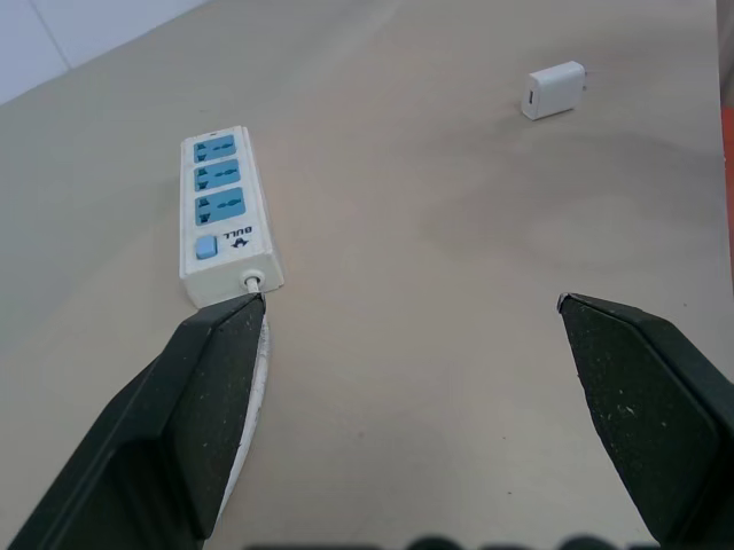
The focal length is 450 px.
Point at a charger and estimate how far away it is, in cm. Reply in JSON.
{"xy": [554, 89], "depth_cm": 36.2}
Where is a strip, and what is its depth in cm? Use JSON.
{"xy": [224, 211], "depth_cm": 27.2}
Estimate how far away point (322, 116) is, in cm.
40.6
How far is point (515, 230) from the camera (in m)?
0.289
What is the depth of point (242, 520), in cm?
18.3
